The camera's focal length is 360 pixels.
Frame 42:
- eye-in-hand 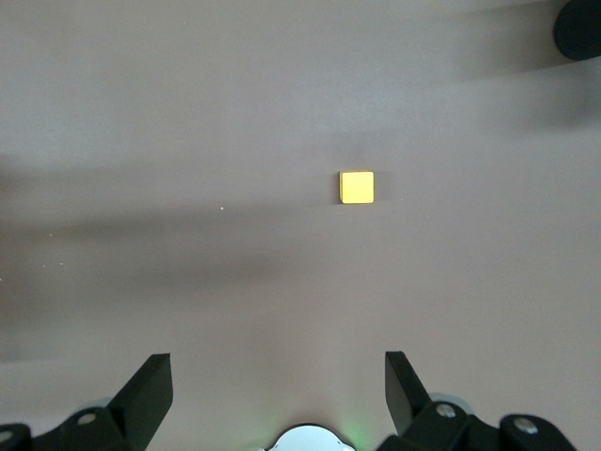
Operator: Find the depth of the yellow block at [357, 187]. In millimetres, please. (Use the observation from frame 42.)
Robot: 579
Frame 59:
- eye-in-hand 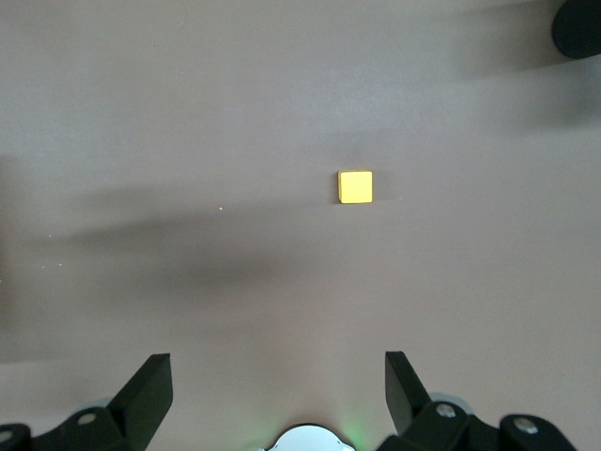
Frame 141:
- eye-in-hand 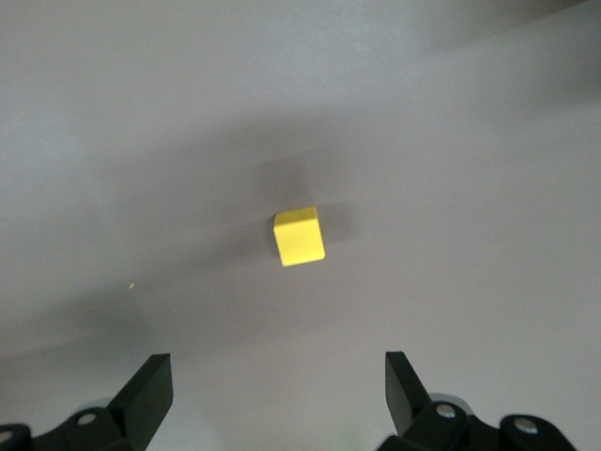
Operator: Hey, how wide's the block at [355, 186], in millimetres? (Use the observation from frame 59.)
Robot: 57
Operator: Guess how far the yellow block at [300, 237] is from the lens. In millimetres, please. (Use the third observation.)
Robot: 406
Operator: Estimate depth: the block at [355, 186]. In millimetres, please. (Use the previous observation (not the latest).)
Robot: 579
